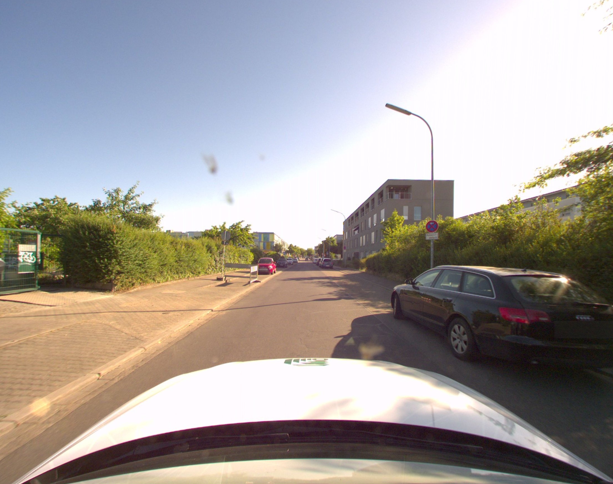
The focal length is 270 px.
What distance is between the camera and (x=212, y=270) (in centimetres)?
1928

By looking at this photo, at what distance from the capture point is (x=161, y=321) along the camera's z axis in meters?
6.12

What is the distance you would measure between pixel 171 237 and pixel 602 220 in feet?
50.2

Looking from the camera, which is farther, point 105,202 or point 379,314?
point 105,202

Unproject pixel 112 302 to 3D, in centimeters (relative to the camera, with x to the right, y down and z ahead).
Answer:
(-564, 174, 767)

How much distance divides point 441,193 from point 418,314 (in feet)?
158

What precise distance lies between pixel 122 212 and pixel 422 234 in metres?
16.1

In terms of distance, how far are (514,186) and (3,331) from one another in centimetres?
1081

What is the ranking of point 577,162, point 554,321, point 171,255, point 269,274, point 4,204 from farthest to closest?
point 269,274 > point 171,255 > point 4,204 > point 577,162 > point 554,321

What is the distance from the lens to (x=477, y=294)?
13.3ft

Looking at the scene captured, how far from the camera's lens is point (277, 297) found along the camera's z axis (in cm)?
1017

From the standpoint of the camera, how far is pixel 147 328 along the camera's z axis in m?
5.48

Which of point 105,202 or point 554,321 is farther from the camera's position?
point 105,202

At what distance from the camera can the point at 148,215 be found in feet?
43.4

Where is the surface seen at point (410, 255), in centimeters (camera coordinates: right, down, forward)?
(621, 84, 1632)

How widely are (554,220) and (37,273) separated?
52.8ft

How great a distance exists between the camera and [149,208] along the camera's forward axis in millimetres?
13916

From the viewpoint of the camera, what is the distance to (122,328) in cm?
532

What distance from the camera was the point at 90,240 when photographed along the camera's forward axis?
928cm

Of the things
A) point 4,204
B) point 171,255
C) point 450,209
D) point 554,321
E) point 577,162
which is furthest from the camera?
point 450,209

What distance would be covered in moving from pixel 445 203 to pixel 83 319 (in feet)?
170

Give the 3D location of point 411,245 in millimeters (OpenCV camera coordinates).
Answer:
(7323, 272, 19002)

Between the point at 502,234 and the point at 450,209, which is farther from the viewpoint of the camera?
the point at 450,209
